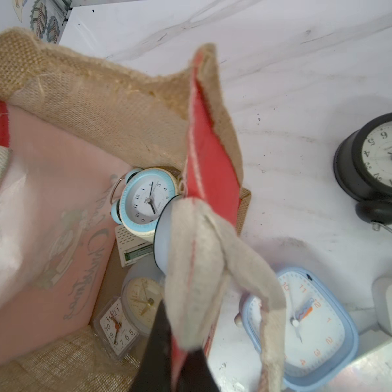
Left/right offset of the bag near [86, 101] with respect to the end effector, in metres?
It comes to 0.054 m to the left.
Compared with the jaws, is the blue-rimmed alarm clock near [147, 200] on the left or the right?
Left!
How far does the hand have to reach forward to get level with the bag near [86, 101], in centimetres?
I'd say 8.0 cm.
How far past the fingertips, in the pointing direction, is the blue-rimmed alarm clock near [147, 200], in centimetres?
The blue-rimmed alarm clock near [147, 200]: 14.4 cm.
